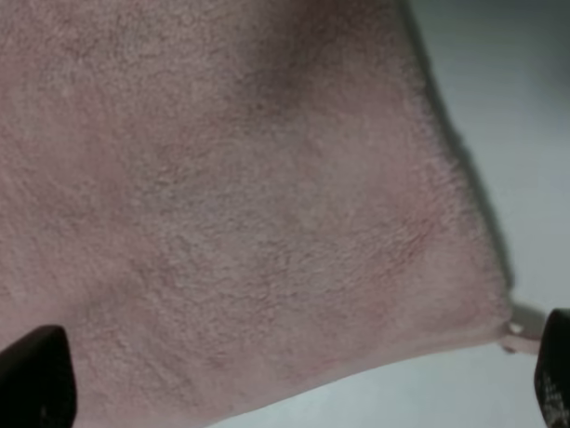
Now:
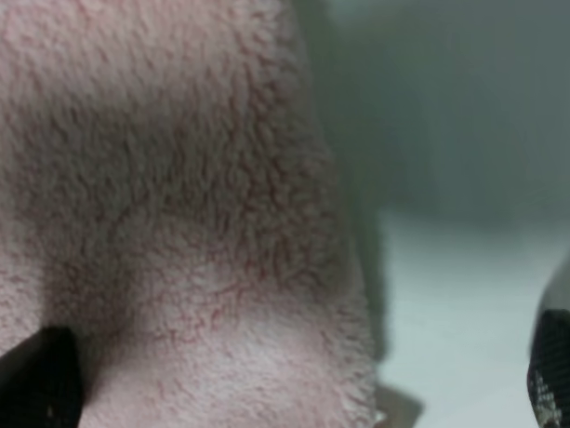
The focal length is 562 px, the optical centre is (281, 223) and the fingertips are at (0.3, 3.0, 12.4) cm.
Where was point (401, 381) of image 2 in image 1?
[530, 299]
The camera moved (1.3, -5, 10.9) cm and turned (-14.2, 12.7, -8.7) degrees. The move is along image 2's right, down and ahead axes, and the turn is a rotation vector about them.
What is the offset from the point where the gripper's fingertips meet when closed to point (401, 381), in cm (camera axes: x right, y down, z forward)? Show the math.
Same point in image 1: (530, 299)
Lens distortion: small
Without the rotation = (530, 299) rotated by (14.2, -12.7, 8.7) degrees = (388, 184)
Disparity in y = 184 − 381 = -197 px
Pixels from centre = 184 − 223 = -39 px
Depth = (focal length × move down − pixels from centre × move ahead) / disparity = (562 × (-5) − (-39) × 10.9) / (-197) = (-2810 − (-425.1)) / (-197) = -2384.9 / (-197) = 12.1 cm
Right of the camera = (x − centre x) × depth / focal length = (401 − 281) × 12.1 / 562 = 2.6 cm
Down from the camera = (y − centre y) × depth / focal length = (381 − 223) × 12.1 / 562 = 3.4 cm
Offset = (right, down, depth) − fingertips = (2.6, 3.4, 12.1) − (0.3, 3.0, 12.4) = (2.3, 0.4, -0.3) cm
Is that point where the fingertips would close? maybe
